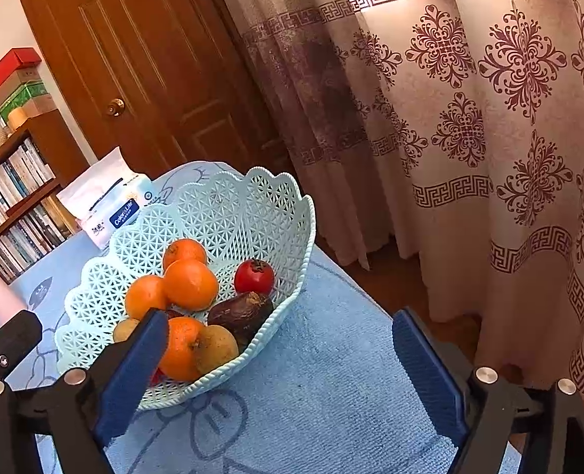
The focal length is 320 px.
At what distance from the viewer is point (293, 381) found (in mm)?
163

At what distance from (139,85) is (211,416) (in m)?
1.278

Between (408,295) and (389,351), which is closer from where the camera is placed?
(389,351)

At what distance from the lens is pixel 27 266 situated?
45.42 inches

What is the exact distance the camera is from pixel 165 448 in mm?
147

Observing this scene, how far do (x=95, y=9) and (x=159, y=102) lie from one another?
0.528 meters

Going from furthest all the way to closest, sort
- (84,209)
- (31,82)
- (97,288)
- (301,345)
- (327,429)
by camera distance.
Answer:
1. (31,82)
2. (84,209)
3. (97,288)
4. (301,345)
5. (327,429)

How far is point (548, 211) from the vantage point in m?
0.352

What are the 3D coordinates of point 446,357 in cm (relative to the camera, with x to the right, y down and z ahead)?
(4.4, 3.4, 7.7)

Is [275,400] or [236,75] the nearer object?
[275,400]

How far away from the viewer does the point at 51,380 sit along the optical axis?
0.715ft

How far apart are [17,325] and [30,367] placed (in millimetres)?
241

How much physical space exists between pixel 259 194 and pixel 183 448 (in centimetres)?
19.8

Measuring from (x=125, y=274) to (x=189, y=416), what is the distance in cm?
15.5

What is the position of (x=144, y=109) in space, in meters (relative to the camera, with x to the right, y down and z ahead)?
(-0.599, -0.521, 1.111)

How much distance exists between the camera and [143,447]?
0.491ft

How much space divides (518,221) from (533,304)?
22.1cm

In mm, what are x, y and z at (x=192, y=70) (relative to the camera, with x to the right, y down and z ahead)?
(-389, -659, 1081)

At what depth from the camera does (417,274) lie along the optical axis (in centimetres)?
97.7

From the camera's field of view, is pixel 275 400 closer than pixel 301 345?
Yes

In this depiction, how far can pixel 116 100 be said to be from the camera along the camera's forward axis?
1058mm

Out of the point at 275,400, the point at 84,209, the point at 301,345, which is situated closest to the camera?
the point at 275,400

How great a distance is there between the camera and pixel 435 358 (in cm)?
7.8
